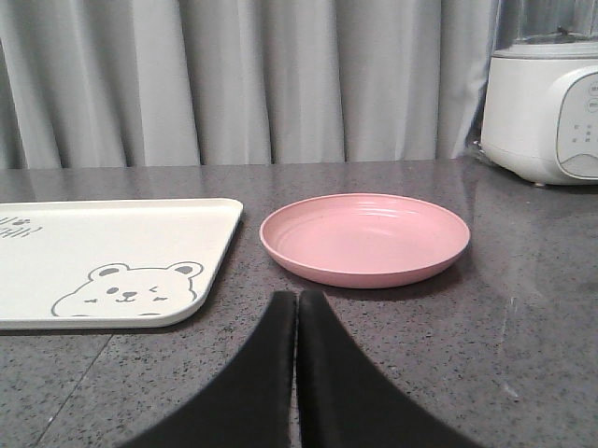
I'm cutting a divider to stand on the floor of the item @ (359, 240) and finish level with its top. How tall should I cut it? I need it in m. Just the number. 0.023
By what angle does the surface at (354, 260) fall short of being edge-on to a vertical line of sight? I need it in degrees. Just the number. 88
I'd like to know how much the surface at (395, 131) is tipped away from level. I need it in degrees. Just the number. 88
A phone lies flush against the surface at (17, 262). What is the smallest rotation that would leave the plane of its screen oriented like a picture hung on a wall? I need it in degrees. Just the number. 90
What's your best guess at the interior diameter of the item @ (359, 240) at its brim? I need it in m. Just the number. 0.192
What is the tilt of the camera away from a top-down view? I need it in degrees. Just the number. 68
